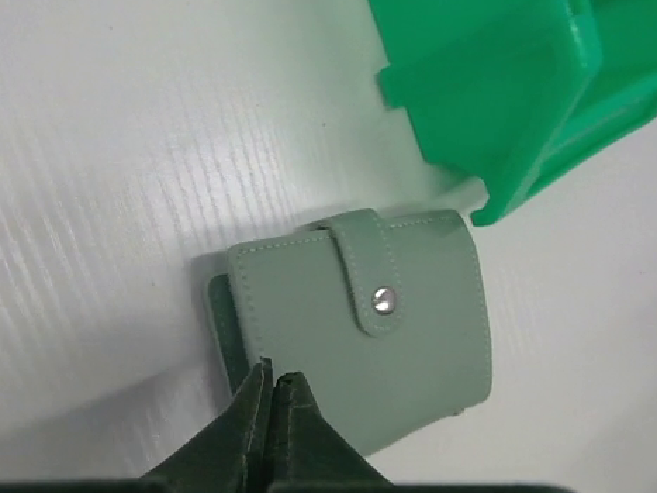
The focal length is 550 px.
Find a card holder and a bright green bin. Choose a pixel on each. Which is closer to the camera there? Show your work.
Card holder: pixel (362, 302), depth ≈ 17.7 cm
Bright green bin: pixel (521, 69), depth ≈ 15.4 cm
Compare the depths: 15.4 < 17.7
Closer: bright green bin
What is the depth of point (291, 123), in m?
0.18
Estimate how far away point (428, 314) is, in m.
0.20
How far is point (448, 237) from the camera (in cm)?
20.0
